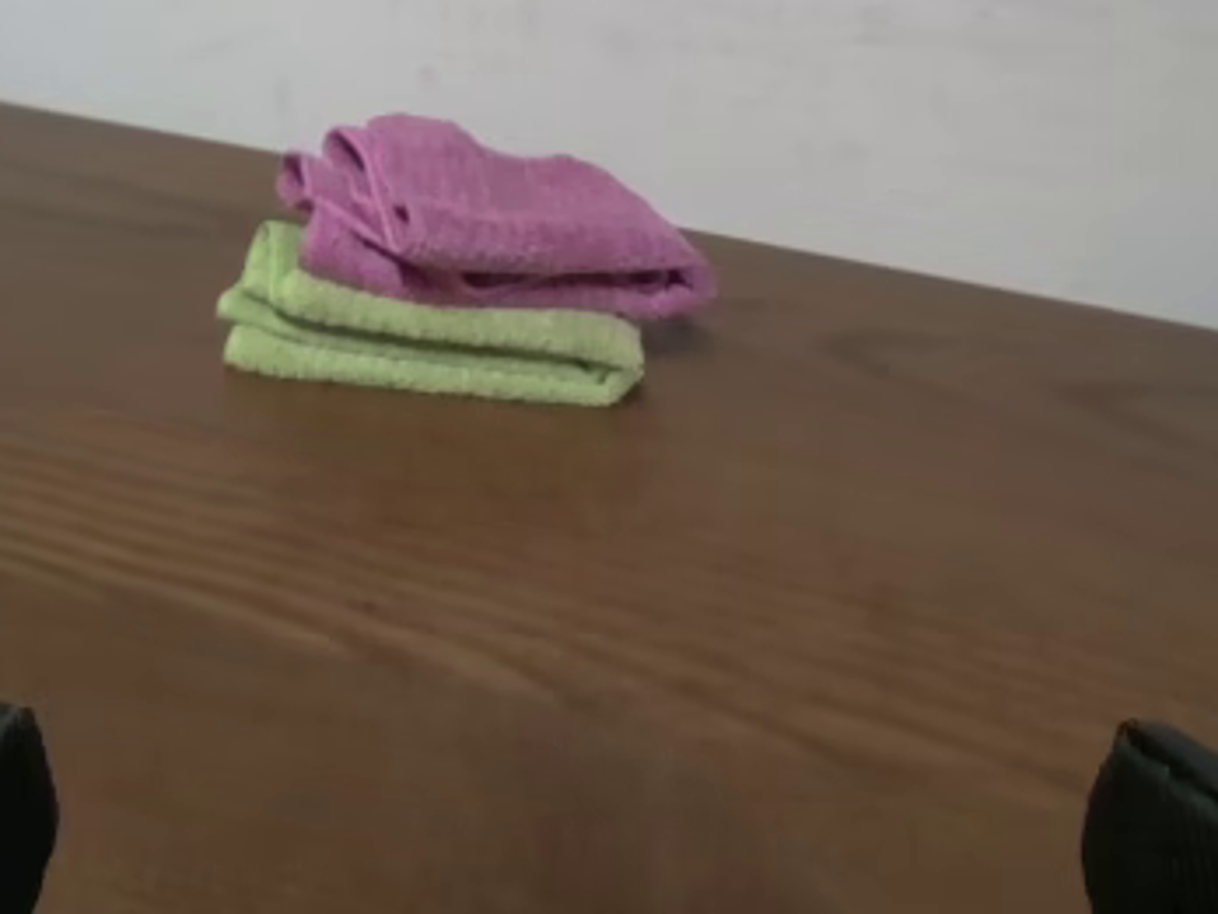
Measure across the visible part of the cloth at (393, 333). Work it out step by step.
Physical size: about 15.5 cm
Edges: (234, 287), (617, 398)
Size in the image = sqrt((617 - 234)^2 + (398 - 287)^2) = 399 px
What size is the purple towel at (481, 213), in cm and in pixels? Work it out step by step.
Physical size: about 15.3 cm
Edges: (286, 200), (670, 227)
Size in the image = sqrt((670 - 286)^2 + (227 - 200)^2) = 385 px
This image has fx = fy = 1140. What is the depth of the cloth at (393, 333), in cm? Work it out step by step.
Distance from the camera = focal length * physical size / size in the image = 1140 * 15.5 / 399 = 44.3 cm
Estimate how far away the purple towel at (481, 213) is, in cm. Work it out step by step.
Distance from the camera = focal length * physical size / size in the image = 1140 * 15.3 / 385 = 45.3 cm
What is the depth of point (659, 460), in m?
0.431
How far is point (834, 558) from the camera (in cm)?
39.5
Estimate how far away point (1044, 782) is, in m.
0.320
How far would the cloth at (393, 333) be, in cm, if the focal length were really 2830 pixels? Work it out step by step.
Distance from the camera = focal length * physical size / size in the image = 2830 * 15.5 / 399 = 109.9 cm
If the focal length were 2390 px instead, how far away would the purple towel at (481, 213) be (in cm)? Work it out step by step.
Distance from the camera = focal length * physical size / size in the image = 2390 * 15.3 / 385 = 95.0 cm
